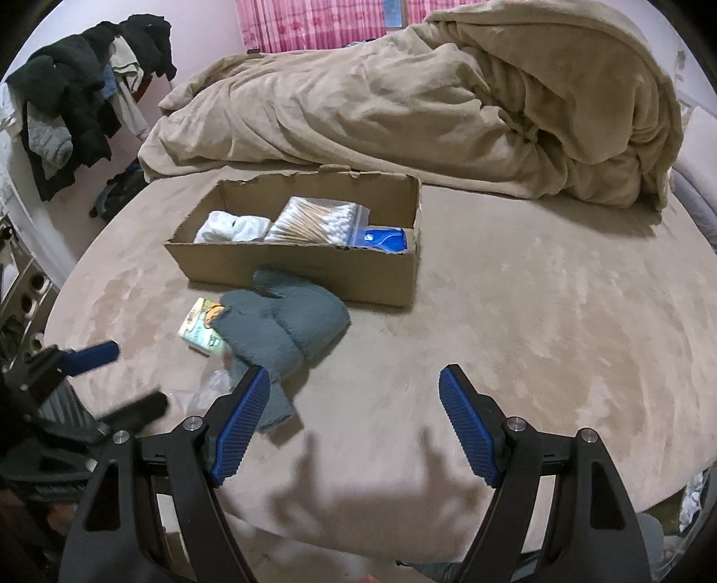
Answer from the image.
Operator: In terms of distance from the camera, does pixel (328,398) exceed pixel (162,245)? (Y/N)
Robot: N
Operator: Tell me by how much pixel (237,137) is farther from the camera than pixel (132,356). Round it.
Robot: roughly 0.19 m
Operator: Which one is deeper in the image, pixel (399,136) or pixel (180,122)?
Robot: pixel (180,122)
